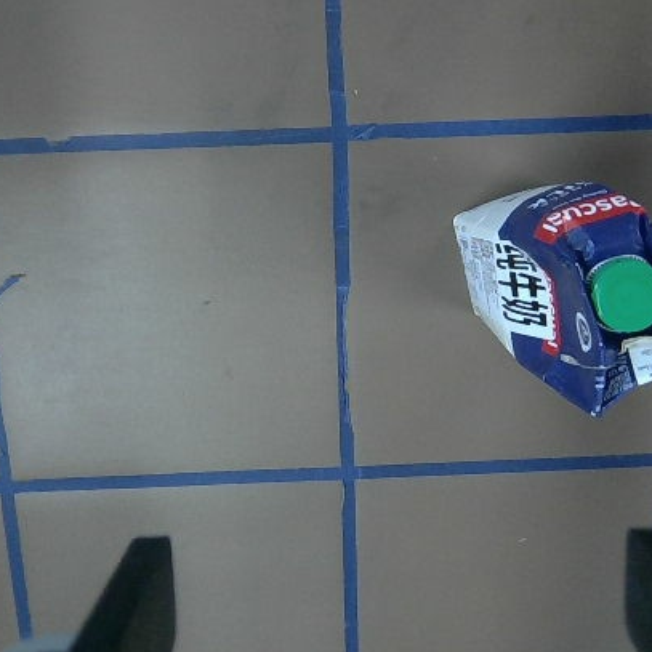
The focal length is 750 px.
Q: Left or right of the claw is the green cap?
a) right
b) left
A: a
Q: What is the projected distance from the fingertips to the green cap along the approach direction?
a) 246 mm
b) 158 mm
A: b
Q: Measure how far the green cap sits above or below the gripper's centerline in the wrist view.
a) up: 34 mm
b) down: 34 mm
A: a
